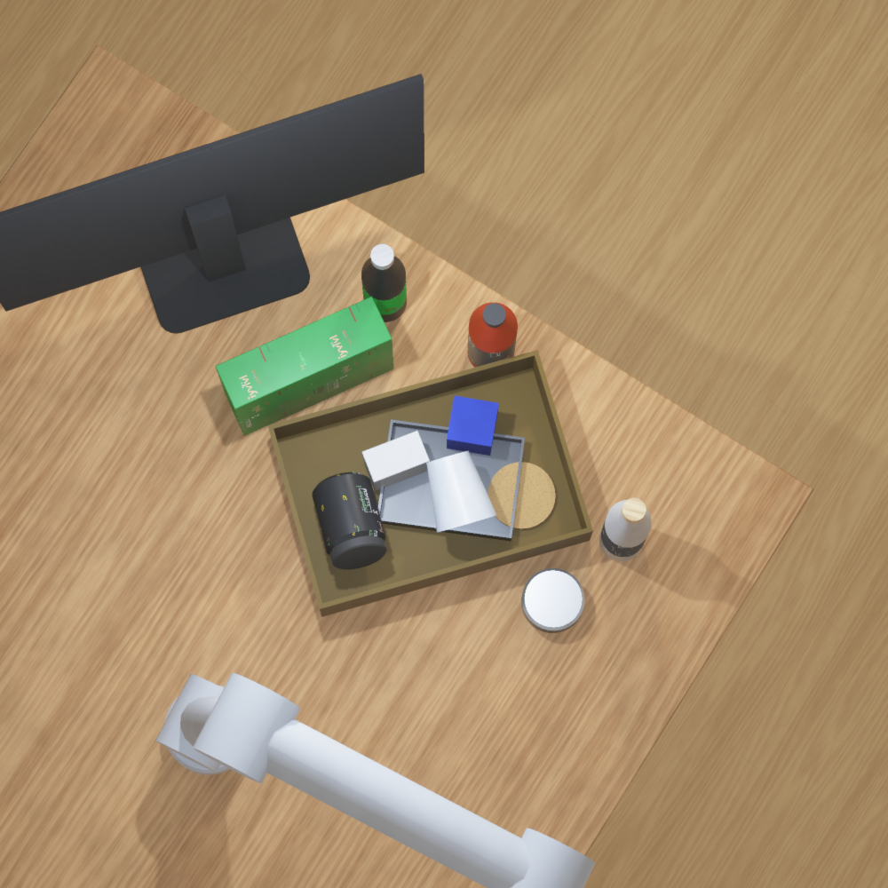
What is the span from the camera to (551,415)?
11.329 feet

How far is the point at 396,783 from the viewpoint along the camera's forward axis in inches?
116.13

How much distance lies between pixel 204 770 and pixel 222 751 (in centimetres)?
48.5

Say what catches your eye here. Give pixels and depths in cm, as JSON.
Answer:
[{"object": "jar", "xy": [350, 520], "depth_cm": 338.7}, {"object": "cube", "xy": [471, 425], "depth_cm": 344.7}]

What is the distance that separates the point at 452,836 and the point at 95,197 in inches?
35.27

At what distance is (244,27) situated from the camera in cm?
458.6

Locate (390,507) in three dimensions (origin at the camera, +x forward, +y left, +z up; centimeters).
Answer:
(348.5, 7.3, -8.7)

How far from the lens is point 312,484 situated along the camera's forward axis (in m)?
3.49

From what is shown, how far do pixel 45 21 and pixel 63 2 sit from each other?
0.159 ft

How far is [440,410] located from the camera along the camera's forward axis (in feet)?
11.54

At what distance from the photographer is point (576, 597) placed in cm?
343.2

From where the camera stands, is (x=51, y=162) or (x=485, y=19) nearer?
(x=51, y=162)

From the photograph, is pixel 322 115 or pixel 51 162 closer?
pixel 322 115

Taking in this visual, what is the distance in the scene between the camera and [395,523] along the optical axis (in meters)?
3.47

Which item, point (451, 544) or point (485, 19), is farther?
point (485, 19)

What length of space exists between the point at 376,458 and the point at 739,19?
153.5 centimetres

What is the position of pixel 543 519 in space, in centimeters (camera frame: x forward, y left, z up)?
(347.9, -13.6, -10.4)

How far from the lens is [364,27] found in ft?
15.05
